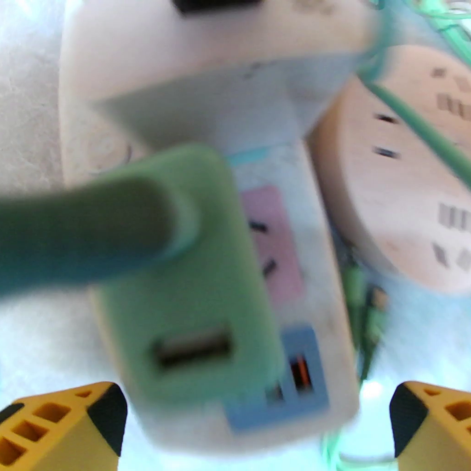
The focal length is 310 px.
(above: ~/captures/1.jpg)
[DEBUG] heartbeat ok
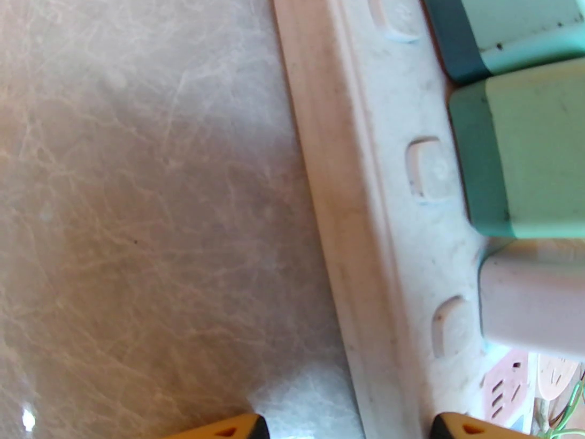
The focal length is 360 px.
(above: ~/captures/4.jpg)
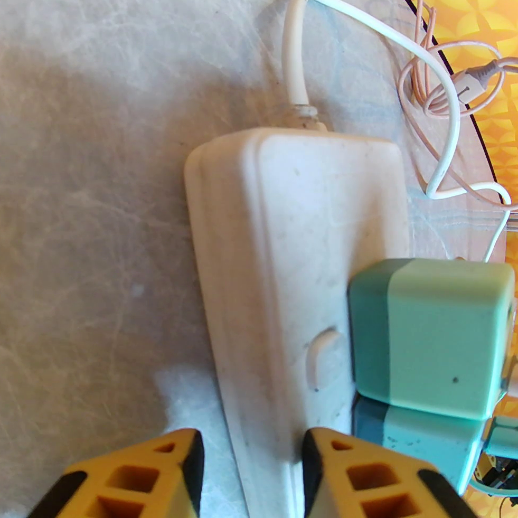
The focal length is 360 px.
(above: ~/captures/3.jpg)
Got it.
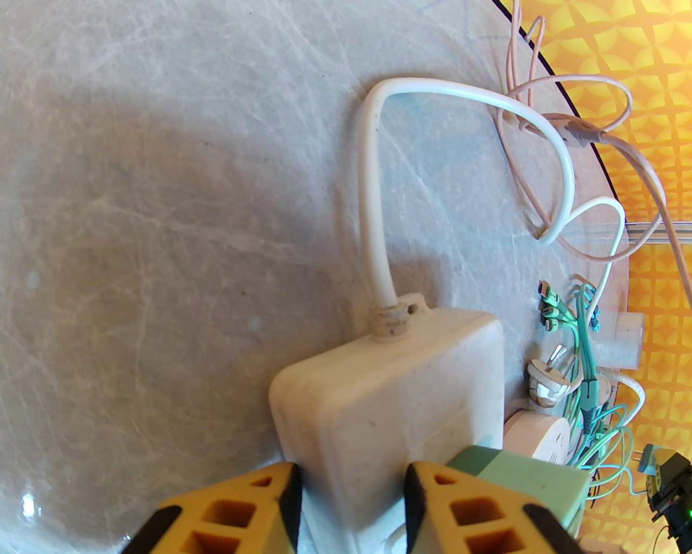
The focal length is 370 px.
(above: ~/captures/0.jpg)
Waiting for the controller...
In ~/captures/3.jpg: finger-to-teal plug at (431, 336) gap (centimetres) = 6.1
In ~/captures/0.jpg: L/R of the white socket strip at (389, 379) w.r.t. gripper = right
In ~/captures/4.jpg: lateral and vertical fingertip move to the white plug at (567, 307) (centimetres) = 6.2 to the right / 3.5 up
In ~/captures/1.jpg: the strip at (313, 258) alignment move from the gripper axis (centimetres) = 2.5 to the right / 3.8 up
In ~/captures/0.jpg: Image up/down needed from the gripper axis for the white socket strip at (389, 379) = up
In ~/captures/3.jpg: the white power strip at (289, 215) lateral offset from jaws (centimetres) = 1.6 to the right
